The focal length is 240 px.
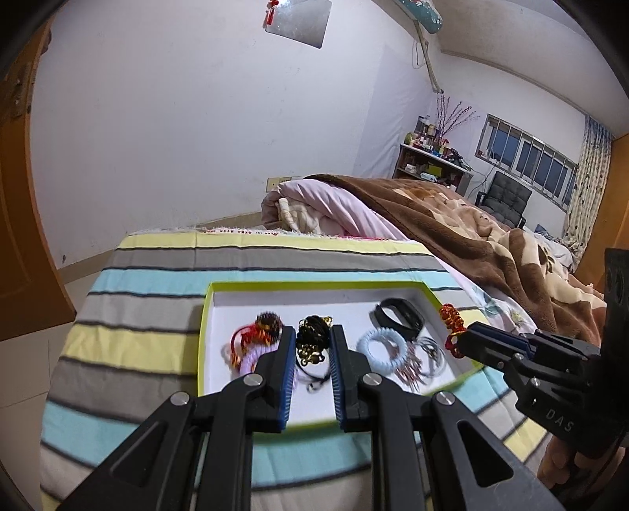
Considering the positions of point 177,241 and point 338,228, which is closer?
point 177,241

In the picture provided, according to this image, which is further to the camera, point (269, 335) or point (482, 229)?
point (482, 229)

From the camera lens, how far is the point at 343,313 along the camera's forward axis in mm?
284

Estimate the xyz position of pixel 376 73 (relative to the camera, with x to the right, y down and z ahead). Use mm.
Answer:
(504, -1508, 1344)

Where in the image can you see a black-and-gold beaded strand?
[311, 338]

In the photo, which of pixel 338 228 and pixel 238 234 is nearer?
pixel 238 234

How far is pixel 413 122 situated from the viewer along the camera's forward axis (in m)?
2.016

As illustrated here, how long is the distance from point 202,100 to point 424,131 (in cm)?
225.2

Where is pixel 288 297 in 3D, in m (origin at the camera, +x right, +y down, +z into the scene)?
(-0.025, 0.030, 0.273)

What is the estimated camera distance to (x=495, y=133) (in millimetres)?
1666

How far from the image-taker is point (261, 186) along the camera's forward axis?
1359mm

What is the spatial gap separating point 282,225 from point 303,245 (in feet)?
1.055

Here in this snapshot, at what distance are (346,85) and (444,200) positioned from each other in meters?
1.004

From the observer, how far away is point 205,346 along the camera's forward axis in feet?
0.611

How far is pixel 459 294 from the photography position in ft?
1.207

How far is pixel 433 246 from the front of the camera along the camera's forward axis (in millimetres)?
616

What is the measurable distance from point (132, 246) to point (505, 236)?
43.25 inches

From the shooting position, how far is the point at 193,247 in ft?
1.088
